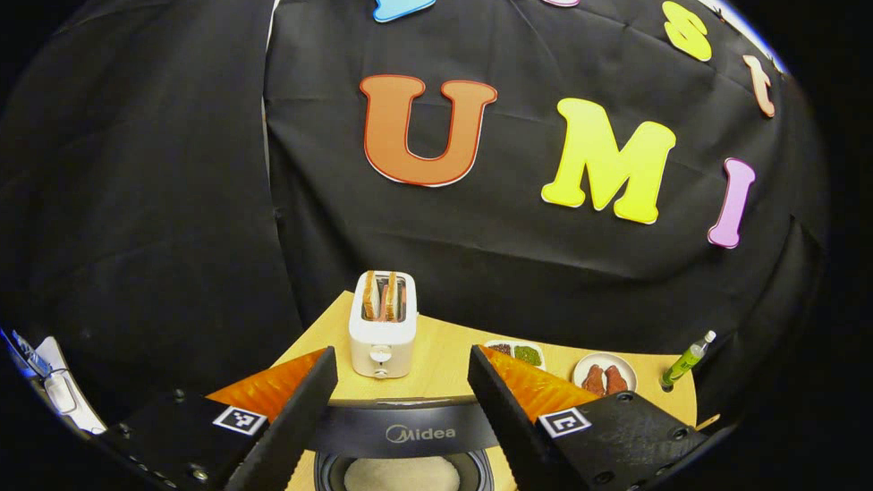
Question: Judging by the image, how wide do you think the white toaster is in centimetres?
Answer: 11.3

